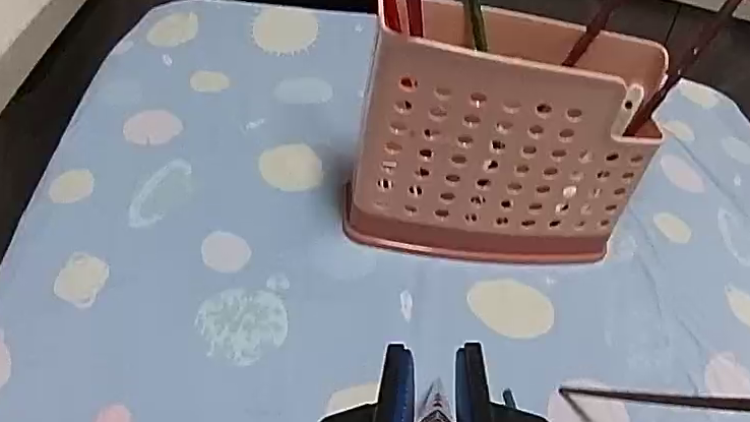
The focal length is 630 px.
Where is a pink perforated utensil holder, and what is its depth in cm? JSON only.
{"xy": [496, 156], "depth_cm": 35.4}
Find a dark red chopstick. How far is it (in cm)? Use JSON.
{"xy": [723, 17], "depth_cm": 36.9}
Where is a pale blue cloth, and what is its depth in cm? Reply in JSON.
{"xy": [180, 307], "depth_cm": 32.0}
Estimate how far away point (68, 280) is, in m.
0.312
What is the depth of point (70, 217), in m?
0.347
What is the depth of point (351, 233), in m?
0.396
